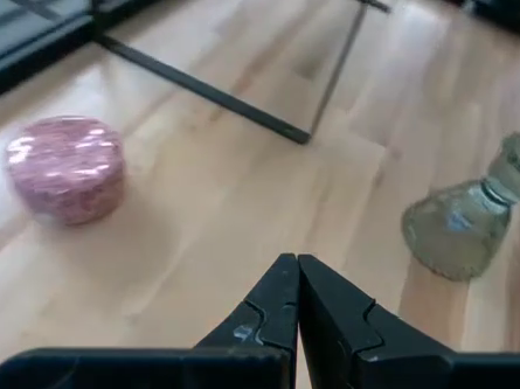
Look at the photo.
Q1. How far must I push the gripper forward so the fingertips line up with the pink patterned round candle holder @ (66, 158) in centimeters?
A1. 11.1 cm

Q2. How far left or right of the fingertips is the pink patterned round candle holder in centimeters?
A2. Left by 12.1 cm

